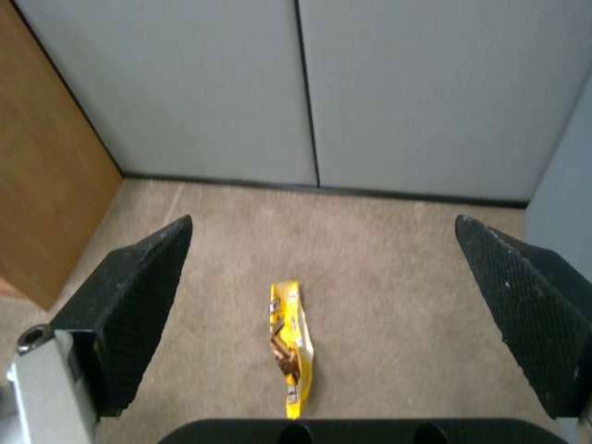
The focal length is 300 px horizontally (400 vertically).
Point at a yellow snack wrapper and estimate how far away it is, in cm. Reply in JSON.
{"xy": [293, 349], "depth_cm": 52.3}
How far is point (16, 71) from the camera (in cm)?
59.8
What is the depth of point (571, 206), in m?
0.42
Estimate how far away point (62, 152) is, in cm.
69.4
